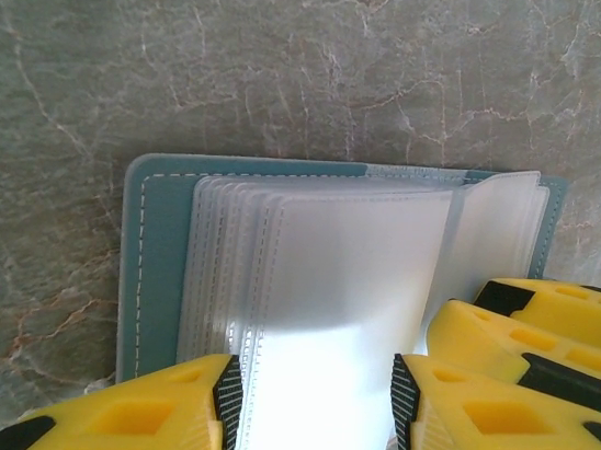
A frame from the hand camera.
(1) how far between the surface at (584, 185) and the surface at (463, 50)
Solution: about 10.6 centimetres
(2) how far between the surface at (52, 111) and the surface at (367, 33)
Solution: about 7.0 centimetres
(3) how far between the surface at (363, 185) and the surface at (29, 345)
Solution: about 7.9 centimetres
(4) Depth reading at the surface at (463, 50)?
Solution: about 11.9 centimetres
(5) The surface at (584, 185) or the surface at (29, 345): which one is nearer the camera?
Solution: the surface at (29, 345)
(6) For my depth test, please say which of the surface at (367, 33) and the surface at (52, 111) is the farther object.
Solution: the surface at (367, 33)
